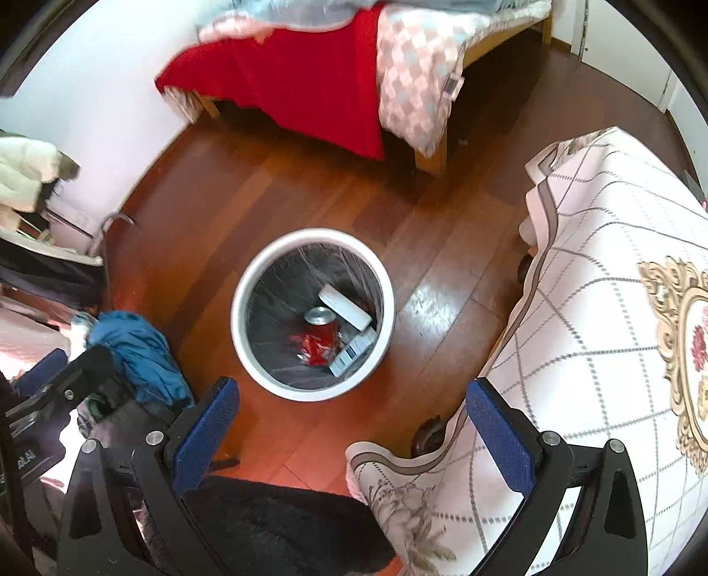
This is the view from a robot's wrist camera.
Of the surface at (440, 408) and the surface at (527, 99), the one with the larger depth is the surface at (527, 99).
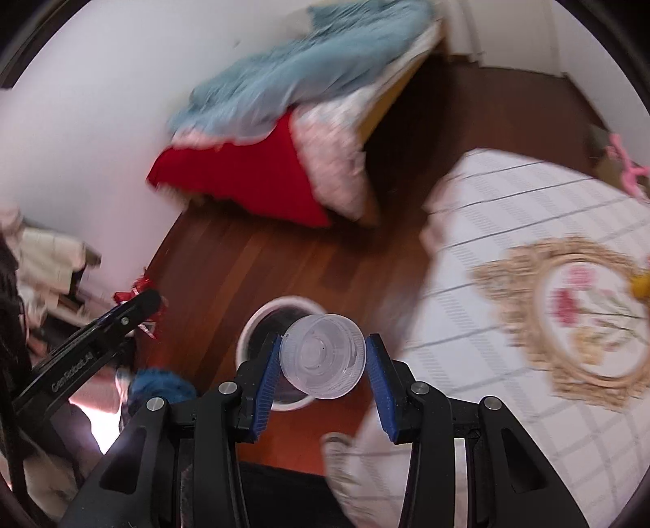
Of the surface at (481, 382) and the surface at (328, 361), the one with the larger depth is the surface at (481, 382).
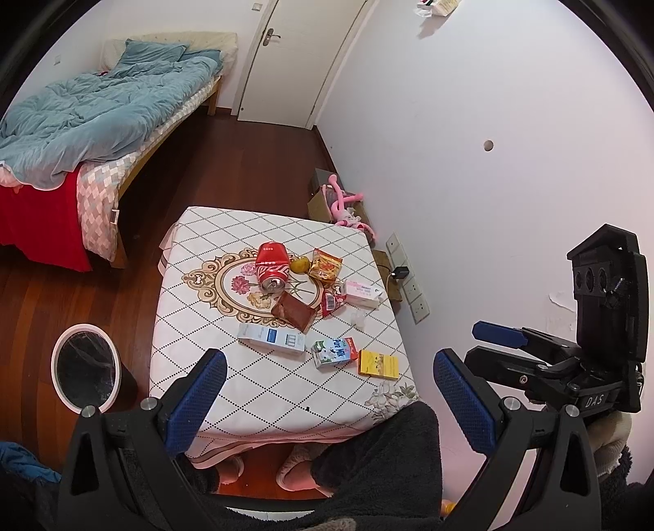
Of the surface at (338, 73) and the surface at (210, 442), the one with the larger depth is the surface at (338, 73).
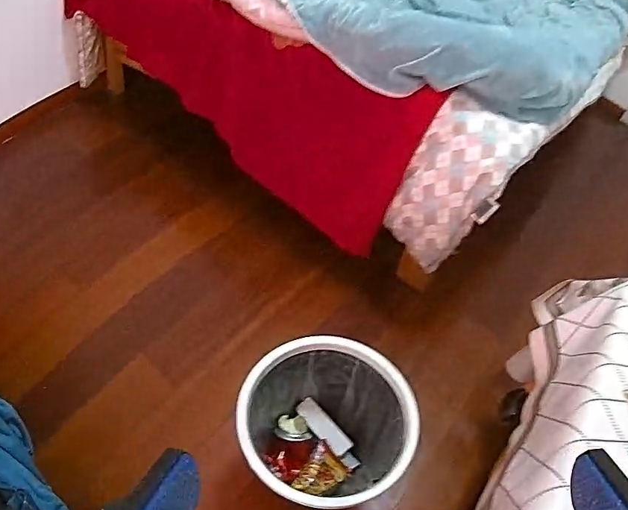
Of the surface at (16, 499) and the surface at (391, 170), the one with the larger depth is the surface at (391, 170).
